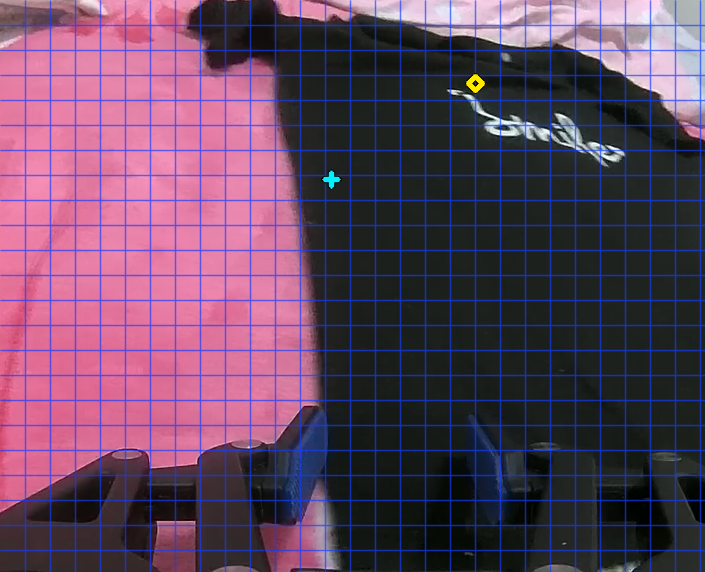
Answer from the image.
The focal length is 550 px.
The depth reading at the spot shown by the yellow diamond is 480 mm.
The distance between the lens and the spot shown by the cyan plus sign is 281 mm.
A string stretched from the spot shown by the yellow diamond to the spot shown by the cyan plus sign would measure 270 mm.
